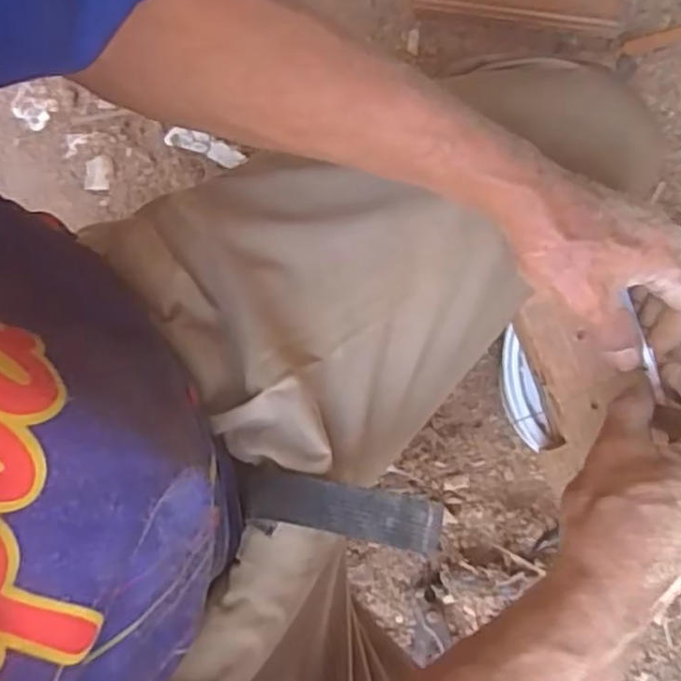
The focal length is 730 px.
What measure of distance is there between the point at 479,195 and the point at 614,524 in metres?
0.176

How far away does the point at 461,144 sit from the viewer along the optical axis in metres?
0.363

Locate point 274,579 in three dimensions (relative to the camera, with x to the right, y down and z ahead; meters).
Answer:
(-0.031, 0.116, 0.377)

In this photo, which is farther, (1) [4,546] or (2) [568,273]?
(2) [568,273]

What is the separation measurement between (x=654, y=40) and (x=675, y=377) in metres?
0.471

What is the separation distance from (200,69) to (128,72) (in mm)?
33

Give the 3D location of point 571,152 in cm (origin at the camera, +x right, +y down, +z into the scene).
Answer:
(14.9, -12.2, 45.3)

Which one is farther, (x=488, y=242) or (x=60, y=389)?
(x=488, y=242)

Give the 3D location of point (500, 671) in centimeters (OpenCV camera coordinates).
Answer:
(7.0, 14.1, 32.8)

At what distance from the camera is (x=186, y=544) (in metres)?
0.330

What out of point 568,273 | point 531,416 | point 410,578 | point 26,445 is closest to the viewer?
point 26,445

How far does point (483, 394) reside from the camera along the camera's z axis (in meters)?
0.697

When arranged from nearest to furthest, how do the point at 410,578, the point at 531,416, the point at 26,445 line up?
the point at 26,445 → the point at 531,416 → the point at 410,578

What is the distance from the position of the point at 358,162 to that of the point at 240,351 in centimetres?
11.7

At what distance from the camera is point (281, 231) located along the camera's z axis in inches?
16.59

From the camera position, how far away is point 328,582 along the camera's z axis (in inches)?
17.26

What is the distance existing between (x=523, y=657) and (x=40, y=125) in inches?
27.51

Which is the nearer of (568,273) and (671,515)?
(671,515)

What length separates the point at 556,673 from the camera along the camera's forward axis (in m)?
0.325

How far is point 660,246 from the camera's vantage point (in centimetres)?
38.0

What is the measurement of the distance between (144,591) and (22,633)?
0.216 feet

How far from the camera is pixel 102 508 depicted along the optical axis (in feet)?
0.882

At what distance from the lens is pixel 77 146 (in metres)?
0.762
